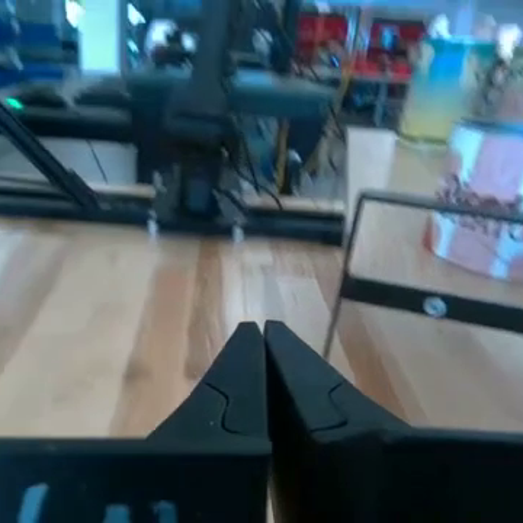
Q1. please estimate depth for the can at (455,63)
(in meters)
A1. 0.418 m

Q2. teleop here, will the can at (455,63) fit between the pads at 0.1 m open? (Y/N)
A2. Y

